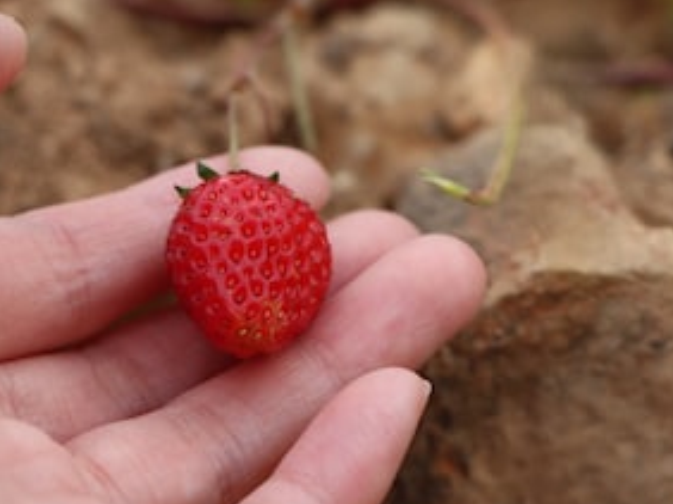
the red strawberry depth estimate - 11 inches
